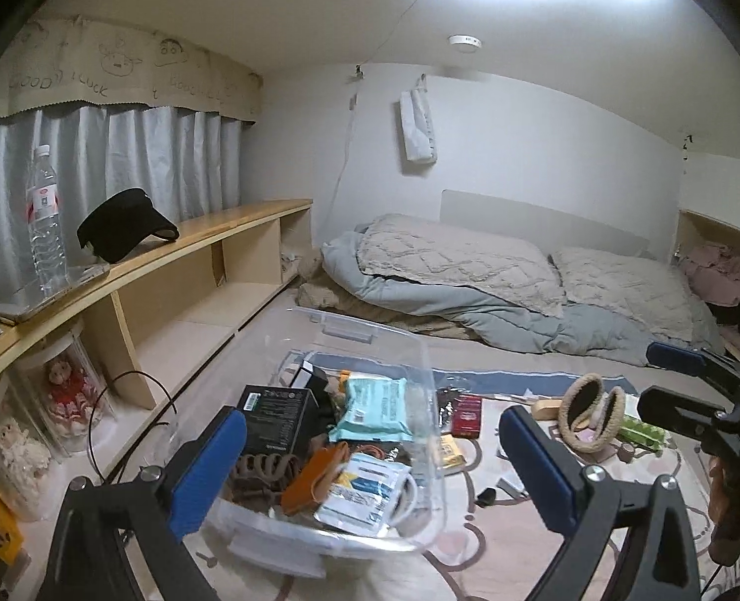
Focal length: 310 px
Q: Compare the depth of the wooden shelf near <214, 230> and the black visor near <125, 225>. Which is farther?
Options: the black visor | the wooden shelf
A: the wooden shelf
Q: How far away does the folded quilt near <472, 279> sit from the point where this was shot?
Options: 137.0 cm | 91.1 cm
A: 91.1 cm
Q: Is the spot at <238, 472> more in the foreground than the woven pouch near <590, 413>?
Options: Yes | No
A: Yes
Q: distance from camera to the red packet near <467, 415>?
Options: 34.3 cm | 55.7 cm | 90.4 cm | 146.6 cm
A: 55.7 cm
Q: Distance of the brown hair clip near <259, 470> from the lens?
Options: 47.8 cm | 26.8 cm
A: 26.8 cm
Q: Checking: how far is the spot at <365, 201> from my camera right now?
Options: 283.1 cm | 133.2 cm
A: 133.2 cm
